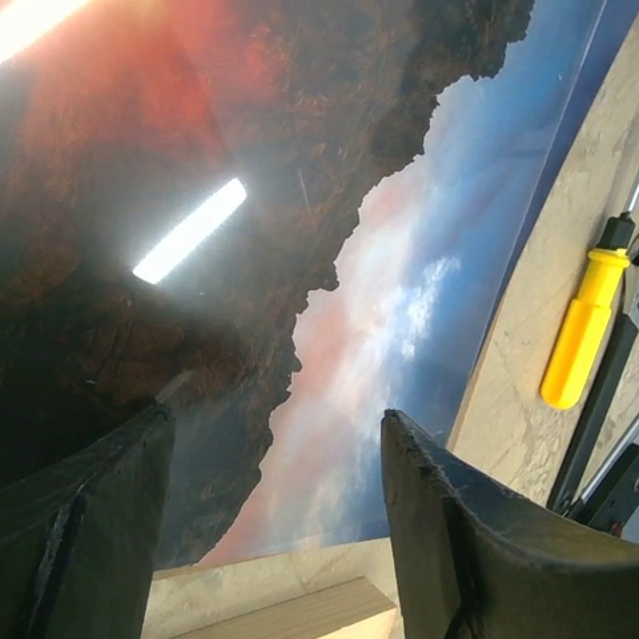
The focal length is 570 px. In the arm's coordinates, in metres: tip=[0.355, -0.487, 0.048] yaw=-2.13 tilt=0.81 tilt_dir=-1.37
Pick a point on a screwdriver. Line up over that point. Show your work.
Screwdriver: at (591, 305)
Spot straight below the gripper: (236, 391)
Offset right in the picture ≈ 0.195 m
Offset up in the picture ≈ -0.006 m (measured parallel to the ground, though from here the point appears above the landing spot)
Picture right, in the arm's axes = (cos(yaw), sin(yaw)) = (cos(-2.13), sin(-2.13)) = (-0.531, -0.848)
Picture up, in the arm's axes = (-sin(yaw), cos(yaw)) = (0.848, -0.531)
Move = offset right · picture right + offset up · picture up = 0.195 · (-0.531, -0.848) + (-0.006) · (0.848, -0.531) = (-0.109, -0.162) m
New position = tip + move = (0.355, -0.487) + (-0.109, -0.162) = (0.246, -0.649) m
Length of the move = √((-0.109)² + (-0.162)²) = 0.195 m
Lined up already (within 0.02 m)? 0.195 ≥ 0.02, so no
